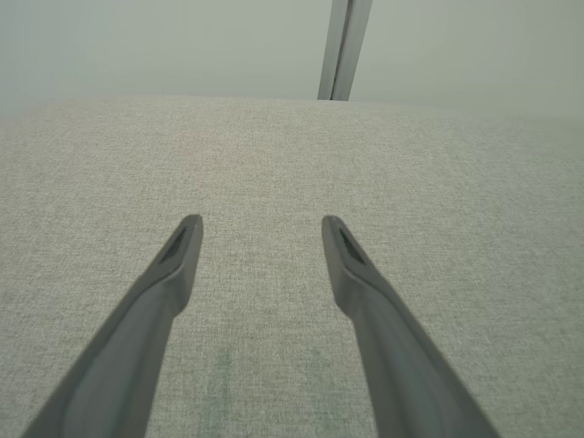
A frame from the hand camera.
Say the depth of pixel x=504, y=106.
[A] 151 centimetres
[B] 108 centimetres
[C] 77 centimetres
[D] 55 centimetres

C

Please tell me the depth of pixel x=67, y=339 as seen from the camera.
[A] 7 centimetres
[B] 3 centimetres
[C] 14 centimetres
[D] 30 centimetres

C

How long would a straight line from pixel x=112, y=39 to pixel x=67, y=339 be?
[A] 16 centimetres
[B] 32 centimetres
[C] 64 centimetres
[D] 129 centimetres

C

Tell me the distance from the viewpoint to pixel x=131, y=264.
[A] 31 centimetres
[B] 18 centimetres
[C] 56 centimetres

B

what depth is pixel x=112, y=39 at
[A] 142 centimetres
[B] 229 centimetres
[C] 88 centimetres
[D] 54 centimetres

D

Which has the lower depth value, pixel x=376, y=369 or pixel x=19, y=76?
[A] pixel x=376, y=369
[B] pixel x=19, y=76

A

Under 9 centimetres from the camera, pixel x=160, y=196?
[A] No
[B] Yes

A

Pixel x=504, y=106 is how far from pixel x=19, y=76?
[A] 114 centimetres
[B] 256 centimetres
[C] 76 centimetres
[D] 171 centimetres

A

